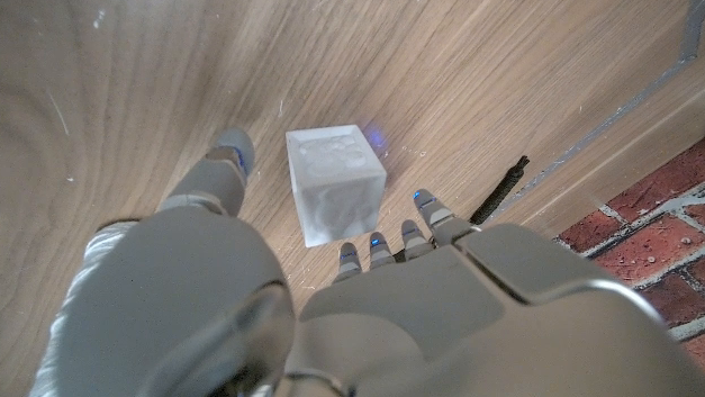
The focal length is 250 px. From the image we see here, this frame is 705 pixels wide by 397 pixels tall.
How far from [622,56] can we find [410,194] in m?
0.208

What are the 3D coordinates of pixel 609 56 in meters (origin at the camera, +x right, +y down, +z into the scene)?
(0.218, -0.110, 0.223)

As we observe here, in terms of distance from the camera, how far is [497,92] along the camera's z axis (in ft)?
0.672

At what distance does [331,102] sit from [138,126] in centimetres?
10.8

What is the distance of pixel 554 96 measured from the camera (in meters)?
0.231

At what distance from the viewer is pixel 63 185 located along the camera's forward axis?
141mm

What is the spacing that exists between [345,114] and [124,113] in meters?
0.123

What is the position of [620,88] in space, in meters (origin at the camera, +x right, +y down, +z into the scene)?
(0.262, -0.099, 0.257)

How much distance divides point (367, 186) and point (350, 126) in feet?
0.166

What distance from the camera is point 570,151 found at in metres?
0.305

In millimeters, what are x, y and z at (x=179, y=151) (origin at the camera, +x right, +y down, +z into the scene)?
(-105, -26, 151)

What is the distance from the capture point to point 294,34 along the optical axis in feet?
0.434

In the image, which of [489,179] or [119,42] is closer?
[119,42]

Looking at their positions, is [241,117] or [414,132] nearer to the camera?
[241,117]

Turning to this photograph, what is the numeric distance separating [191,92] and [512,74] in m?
0.221

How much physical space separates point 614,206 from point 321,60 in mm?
596

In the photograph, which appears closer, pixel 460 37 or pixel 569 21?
pixel 460 37

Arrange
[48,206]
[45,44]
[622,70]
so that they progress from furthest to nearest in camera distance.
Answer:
[622,70] > [48,206] > [45,44]

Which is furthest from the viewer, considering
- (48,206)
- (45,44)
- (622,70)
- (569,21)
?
(622,70)

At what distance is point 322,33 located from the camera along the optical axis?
0.136 meters

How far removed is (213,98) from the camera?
0.139 meters

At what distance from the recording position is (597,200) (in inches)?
17.79

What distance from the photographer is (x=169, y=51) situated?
0.393ft
